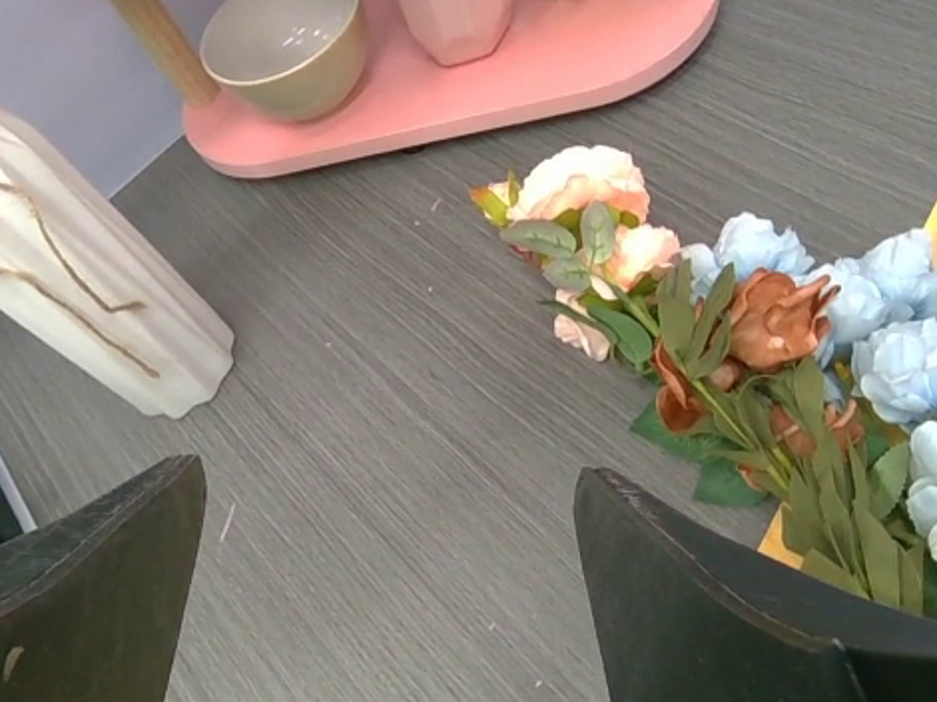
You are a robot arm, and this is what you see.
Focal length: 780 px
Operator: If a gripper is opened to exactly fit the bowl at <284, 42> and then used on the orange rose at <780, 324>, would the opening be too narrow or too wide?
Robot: Too wide
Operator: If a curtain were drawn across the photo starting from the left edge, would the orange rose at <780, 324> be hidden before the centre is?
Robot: No
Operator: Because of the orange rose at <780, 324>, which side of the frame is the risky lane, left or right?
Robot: Right
